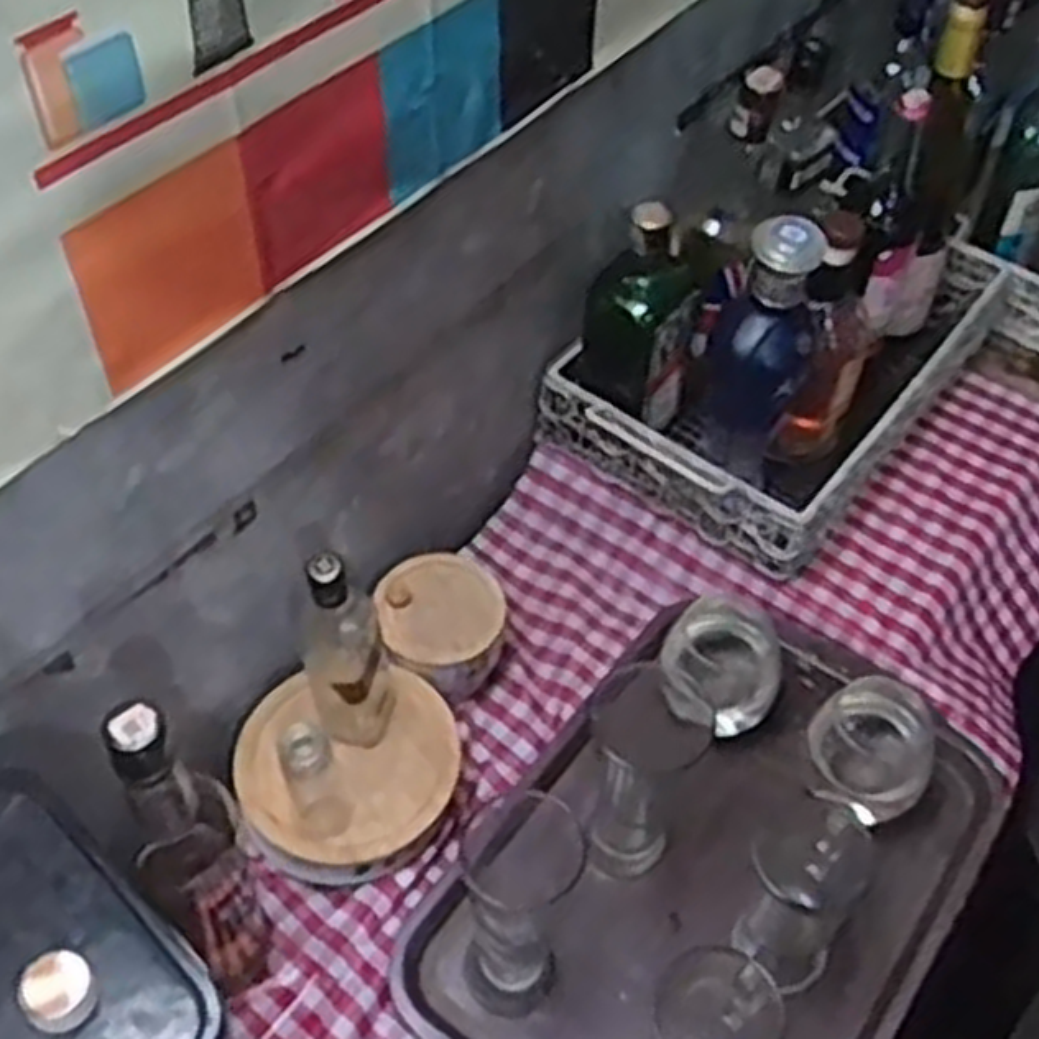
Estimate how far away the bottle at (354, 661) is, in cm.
81.6
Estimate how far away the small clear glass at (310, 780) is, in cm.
80.6
